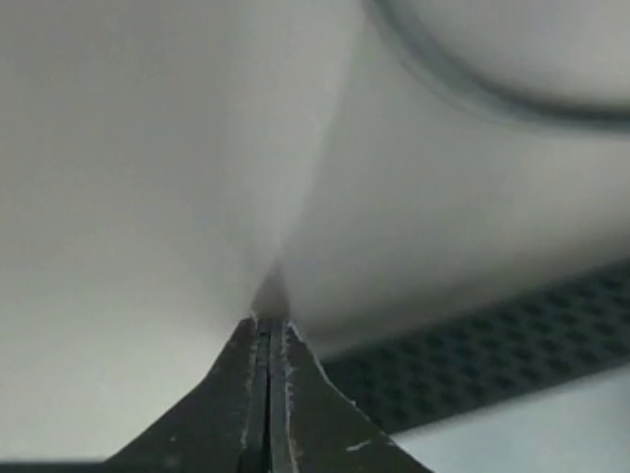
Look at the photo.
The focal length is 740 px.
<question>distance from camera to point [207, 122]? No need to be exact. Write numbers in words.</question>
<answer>twelve centimetres</answer>
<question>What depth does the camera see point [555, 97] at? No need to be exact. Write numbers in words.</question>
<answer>thirteen centimetres</answer>
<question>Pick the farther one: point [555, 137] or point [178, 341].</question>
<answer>point [178, 341]</answer>
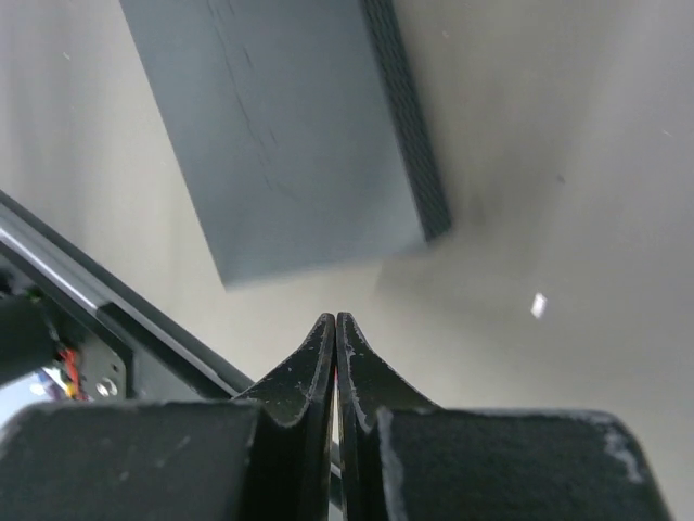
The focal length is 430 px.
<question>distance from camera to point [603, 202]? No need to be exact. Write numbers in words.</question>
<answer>twelve centimetres</answer>
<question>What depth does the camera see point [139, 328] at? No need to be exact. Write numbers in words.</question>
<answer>twenty-nine centimetres</answer>
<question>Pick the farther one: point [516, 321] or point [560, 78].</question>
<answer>point [516, 321]</answer>
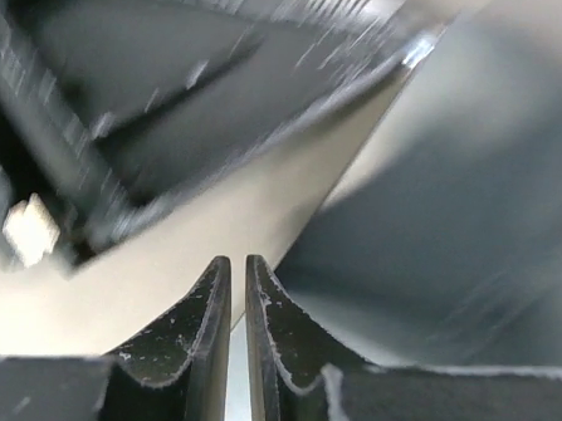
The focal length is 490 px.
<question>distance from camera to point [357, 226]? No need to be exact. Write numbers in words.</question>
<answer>thirteen centimetres</answer>
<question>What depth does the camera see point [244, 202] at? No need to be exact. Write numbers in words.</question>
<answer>seventeen centimetres</answer>
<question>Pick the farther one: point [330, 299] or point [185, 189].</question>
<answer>point [330, 299]</answer>
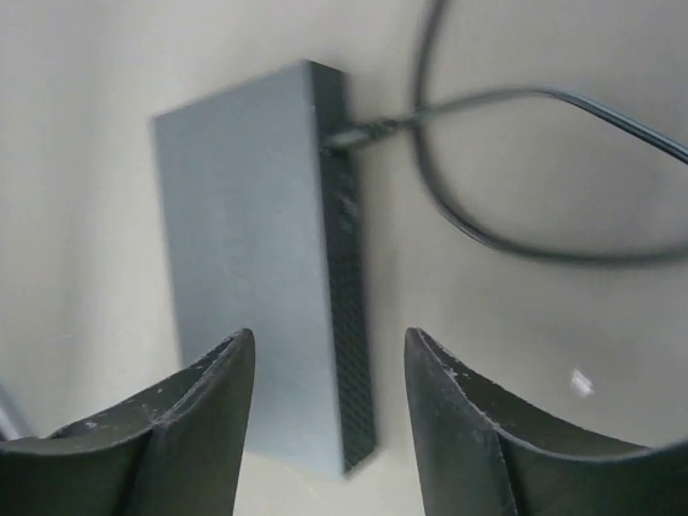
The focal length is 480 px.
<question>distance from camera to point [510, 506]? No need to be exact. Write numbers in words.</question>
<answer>six centimetres</answer>
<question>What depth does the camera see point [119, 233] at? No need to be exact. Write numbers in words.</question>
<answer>thirty centimetres</answer>
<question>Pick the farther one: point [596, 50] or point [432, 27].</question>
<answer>point [432, 27]</answer>
